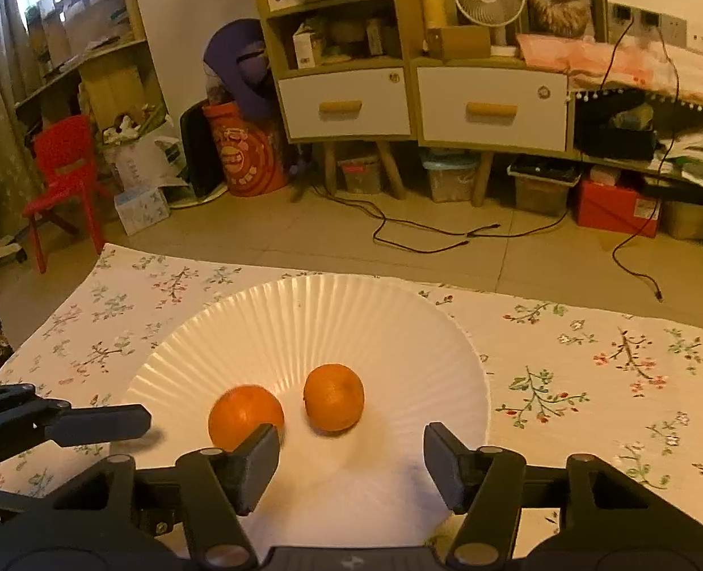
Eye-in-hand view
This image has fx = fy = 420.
Prompt: Estimate the distance between the camera and the point at (623, 409).
Response: 0.209 m, roughly.

Prompt: I'd like the distance from the camera to the point at (666, 338).
Response: The depth is 0.239 m.

Prompt: distance from camera to the point at (159, 56)?
Response: It's roughly 1.479 m from the lens.

